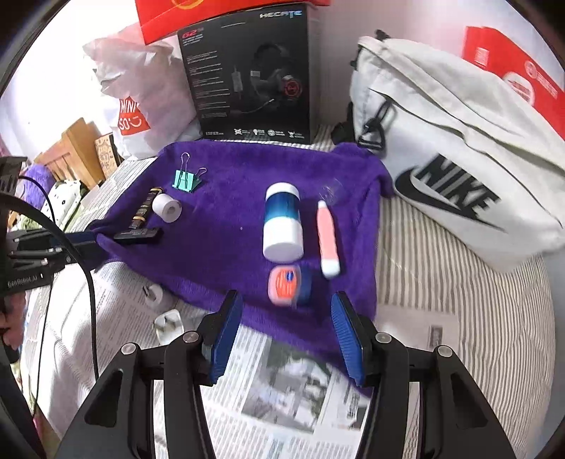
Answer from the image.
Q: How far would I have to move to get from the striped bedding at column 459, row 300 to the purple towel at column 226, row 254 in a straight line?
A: The distance is about 9.9 in.
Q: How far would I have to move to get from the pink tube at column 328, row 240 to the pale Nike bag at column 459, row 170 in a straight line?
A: The distance is about 6.0 in.
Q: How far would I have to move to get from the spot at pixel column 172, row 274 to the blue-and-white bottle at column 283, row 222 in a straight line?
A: The distance is about 4.2 in.
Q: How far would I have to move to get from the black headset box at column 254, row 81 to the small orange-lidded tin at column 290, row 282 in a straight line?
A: The distance is about 11.3 in.
